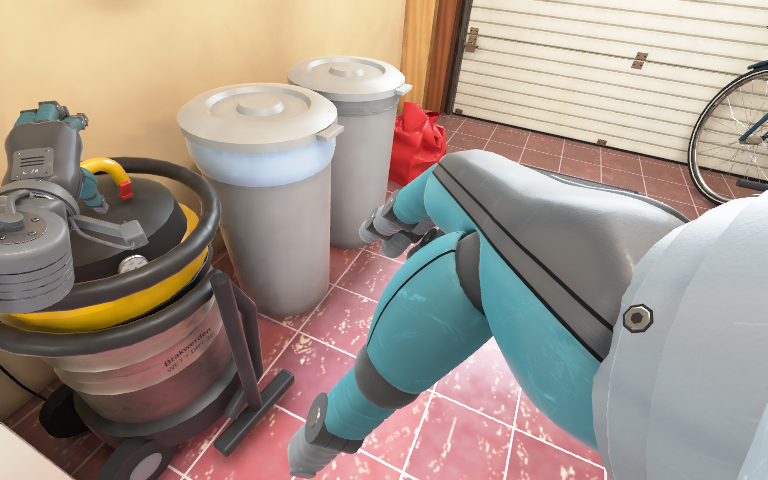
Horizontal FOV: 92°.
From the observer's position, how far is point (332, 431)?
0.12m

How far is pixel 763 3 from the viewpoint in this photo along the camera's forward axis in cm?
182.9

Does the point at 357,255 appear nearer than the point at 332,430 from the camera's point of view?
No

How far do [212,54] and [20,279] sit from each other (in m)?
1.10

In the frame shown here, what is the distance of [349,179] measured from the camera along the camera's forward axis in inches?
51.47

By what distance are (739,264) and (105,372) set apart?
0.87 metres

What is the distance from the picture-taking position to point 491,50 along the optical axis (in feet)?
8.02

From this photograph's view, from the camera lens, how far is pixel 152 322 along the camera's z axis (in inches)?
24.07

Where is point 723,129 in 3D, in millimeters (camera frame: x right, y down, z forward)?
(1984, -646, 2168)

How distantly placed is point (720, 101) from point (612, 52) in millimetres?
614

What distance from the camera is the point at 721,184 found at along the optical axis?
2.19 metres

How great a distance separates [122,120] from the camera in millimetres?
989

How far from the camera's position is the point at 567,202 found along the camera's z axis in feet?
0.24

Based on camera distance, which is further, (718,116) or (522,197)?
(718,116)

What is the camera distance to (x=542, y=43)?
230.0 centimetres

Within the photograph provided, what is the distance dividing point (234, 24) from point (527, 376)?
1.46m

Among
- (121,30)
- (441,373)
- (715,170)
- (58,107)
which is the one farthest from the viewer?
(715,170)

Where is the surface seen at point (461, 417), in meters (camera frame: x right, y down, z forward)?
(0.214, 0.489, 1.023)

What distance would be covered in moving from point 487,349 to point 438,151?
3.628ft

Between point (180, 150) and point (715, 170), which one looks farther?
point (715, 170)

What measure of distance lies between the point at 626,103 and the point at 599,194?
9.129 feet

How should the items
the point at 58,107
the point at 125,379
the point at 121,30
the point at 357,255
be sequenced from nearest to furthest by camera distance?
the point at 58,107
the point at 125,379
the point at 121,30
the point at 357,255

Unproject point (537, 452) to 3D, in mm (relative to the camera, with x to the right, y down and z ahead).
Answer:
(399, 552, 965)
